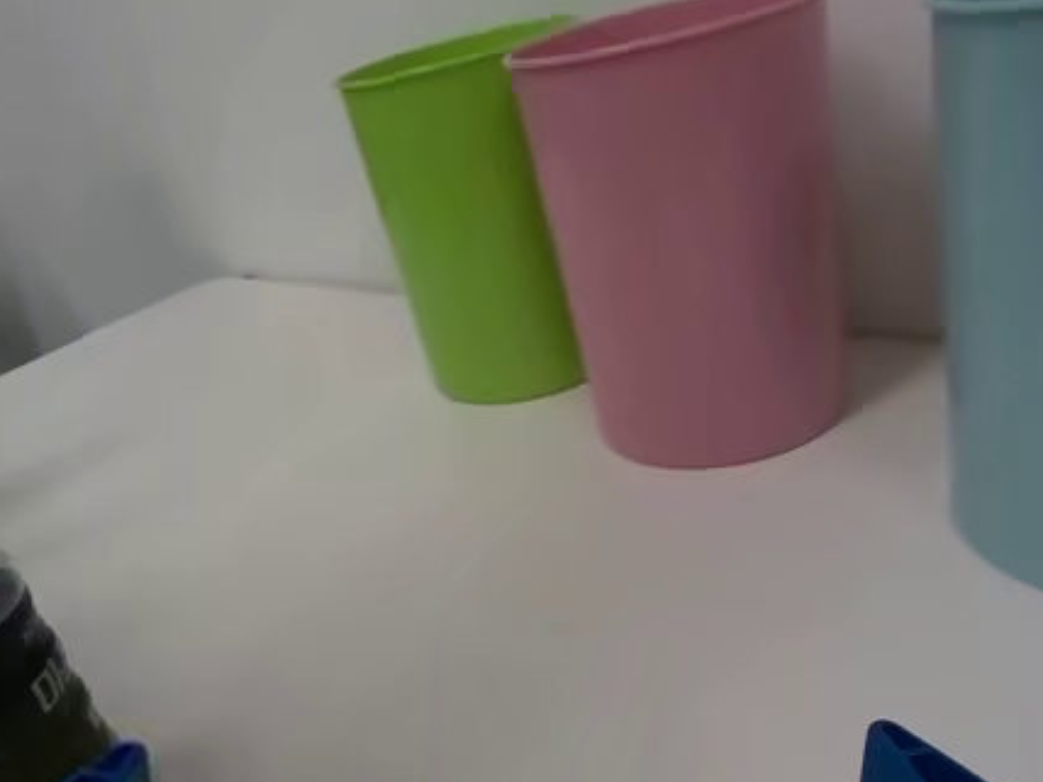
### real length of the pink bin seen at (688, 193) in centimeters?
Roughly 26.5 cm

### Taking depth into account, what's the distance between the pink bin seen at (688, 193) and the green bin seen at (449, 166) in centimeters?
Roughly 18.4 cm

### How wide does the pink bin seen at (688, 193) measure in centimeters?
Roughly 14.2 cm

